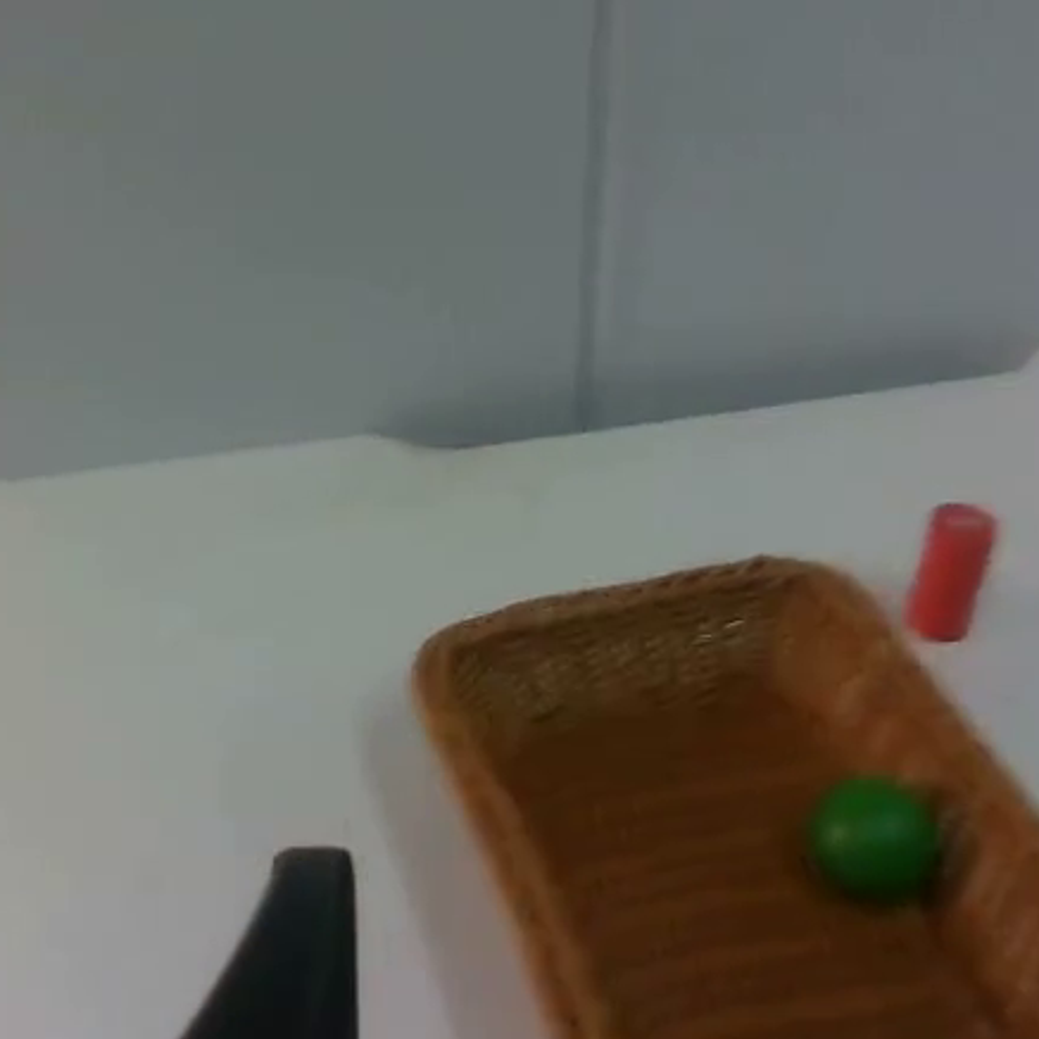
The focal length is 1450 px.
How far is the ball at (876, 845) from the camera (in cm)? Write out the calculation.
Physical span ≈ 4.6 cm
Endpoints: (876, 776), (876, 904)
Span in the image = 904 − 776 = 128 px
Depth = focal length × physical span ÷ span in the image = 1450 × 4.6 ÷ 128 = 52.1 cm
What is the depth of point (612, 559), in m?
0.749
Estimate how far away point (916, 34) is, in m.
0.769
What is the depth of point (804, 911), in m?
0.547
